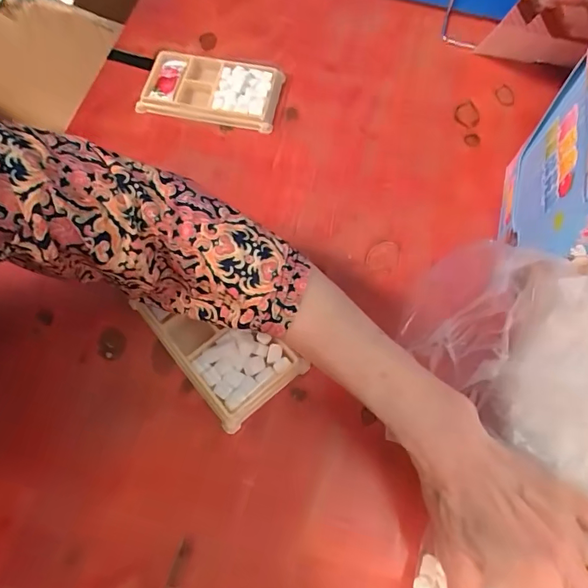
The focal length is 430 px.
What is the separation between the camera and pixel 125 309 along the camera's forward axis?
354 millimetres

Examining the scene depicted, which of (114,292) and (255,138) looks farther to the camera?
(255,138)

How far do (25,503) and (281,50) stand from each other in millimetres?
511

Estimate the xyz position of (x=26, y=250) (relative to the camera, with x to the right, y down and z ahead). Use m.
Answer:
(-0.145, -0.024, 0.234)

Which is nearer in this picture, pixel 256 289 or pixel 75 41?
pixel 256 289

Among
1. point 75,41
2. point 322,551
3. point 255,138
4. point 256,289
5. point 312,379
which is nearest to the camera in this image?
point 256,289

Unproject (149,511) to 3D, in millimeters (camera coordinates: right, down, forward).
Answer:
(-99, 150, 296)

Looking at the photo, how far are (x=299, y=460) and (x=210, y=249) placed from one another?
6.70 inches

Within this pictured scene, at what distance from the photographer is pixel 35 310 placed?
0.350m

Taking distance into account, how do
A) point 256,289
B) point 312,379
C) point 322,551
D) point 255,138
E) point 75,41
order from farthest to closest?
1. point 75,41
2. point 255,138
3. point 312,379
4. point 322,551
5. point 256,289

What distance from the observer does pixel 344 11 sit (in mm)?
519

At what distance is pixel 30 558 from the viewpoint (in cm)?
29.2

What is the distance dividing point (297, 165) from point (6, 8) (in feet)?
1.763

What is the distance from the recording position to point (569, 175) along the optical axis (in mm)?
282

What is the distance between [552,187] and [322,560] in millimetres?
303

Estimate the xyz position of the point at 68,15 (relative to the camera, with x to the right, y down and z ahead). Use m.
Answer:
(-0.313, -0.386, 0.597)

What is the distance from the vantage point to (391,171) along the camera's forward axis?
427 mm

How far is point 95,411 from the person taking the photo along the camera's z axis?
1.074ft

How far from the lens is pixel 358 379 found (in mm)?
256

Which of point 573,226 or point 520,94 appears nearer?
point 573,226

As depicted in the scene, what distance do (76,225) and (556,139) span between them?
1.080 feet

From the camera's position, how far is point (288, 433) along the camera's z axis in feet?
1.060
